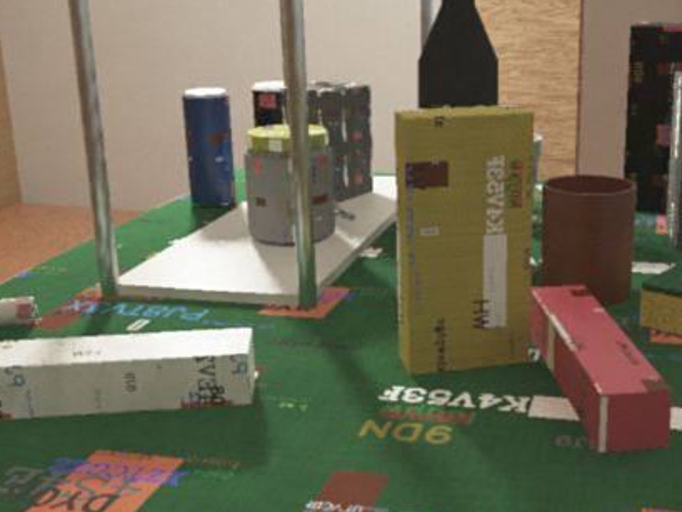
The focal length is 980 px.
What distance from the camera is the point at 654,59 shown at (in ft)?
3.396

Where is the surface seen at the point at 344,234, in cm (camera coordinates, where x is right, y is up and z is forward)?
(0.4, 2.2, 100.1)

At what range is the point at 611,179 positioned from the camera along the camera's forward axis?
2.716ft

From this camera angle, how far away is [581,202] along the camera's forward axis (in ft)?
2.529

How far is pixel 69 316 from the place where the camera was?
2.716 ft

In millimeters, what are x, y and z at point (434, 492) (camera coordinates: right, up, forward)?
(50, -128, 527)

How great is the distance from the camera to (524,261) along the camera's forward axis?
0.666m

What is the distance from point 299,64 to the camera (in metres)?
0.760

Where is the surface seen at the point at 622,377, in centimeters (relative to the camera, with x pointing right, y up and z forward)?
(16.7, -7.2, 56.6)

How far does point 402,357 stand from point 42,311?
32.5 centimetres

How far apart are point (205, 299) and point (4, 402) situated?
0.783 ft

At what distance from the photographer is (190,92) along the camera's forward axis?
114.4 centimetres

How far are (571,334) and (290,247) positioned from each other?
38.6 centimetres

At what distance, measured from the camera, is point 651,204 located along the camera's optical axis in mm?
1079

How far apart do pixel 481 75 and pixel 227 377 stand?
15.44 inches

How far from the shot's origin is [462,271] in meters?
0.662
